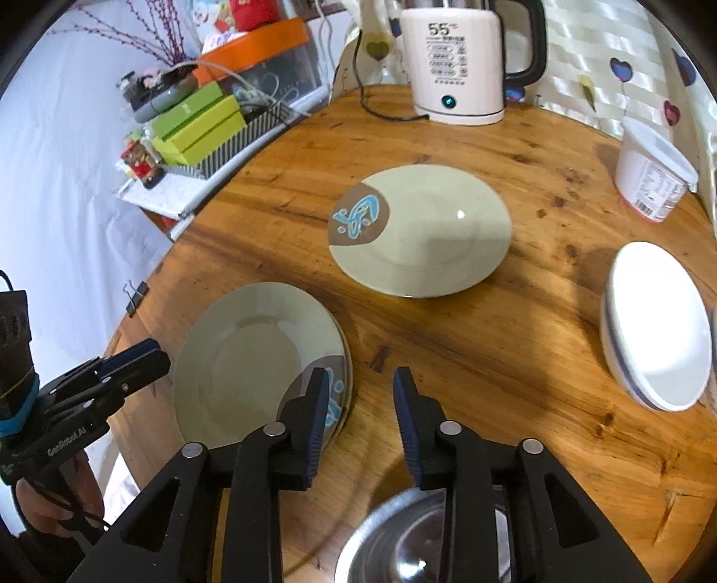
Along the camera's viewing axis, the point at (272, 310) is 21 cm out.
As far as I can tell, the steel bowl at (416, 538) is 12 cm from the camera.
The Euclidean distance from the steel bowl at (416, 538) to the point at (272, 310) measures 19 cm.
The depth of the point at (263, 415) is 18 cm.
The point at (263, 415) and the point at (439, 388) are 12 cm apart.
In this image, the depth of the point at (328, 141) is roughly 35 cm.
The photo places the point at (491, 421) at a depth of 15 cm.
